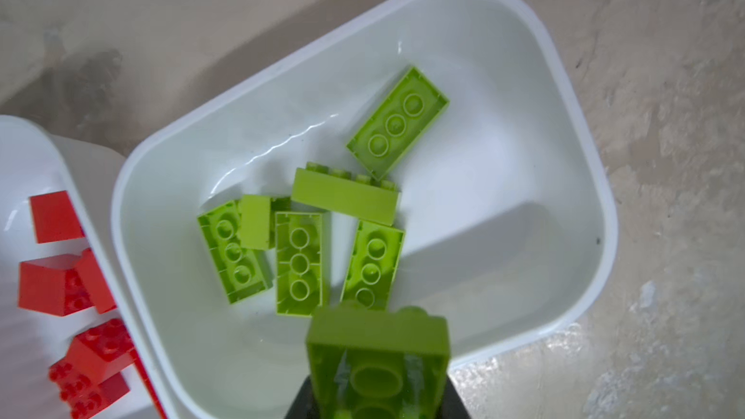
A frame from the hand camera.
> Suppose a camera move to centre the small red studded plastic brick at [56, 223] is too large. Which side of centre will the small red studded plastic brick at [56, 223] end up on, right or left?
Right.
> Told to pick the object farther right in the photo, which should the robot choose: the small red studded plastic brick at [56, 223] or the lime green brick at [414, 103]?
The lime green brick.
> Suppose the photo is turned upside down. Does the small red studded plastic brick at [56, 223] end up nearer the top than the lime green brick at [414, 103]?
Yes.
